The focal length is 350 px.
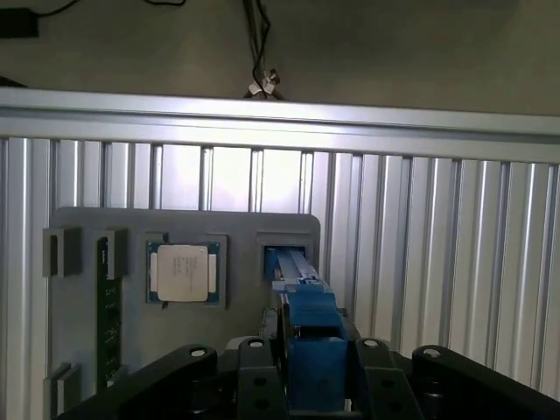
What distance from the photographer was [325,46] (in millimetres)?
1079

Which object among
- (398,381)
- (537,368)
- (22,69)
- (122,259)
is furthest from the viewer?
(22,69)

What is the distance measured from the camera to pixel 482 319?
27.9cm

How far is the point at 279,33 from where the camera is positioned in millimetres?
1075

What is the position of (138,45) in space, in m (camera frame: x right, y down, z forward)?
(-0.440, -0.525, 1.067)

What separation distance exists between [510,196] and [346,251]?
5.56 inches

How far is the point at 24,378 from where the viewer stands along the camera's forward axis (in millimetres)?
272

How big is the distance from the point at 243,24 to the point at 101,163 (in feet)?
3.208

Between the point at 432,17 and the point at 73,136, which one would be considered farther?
the point at 432,17

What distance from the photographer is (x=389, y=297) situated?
277 millimetres

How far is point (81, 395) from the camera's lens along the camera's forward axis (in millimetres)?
270

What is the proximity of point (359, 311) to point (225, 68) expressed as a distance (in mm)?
989

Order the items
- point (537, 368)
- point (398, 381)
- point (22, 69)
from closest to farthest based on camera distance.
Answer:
point (398, 381)
point (537, 368)
point (22, 69)

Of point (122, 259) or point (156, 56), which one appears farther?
point (156, 56)

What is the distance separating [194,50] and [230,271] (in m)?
1.003

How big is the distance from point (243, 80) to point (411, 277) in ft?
3.133

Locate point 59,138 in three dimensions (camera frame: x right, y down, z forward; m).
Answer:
(-0.172, -0.059, 0.265)

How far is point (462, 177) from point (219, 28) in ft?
3.364

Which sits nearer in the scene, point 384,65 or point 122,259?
point 122,259

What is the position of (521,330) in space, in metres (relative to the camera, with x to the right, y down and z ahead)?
(0.200, 0.096, 0.280)

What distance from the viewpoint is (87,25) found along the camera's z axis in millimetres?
1060

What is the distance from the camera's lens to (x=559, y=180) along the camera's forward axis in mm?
278

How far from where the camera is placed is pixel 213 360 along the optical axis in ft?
0.322
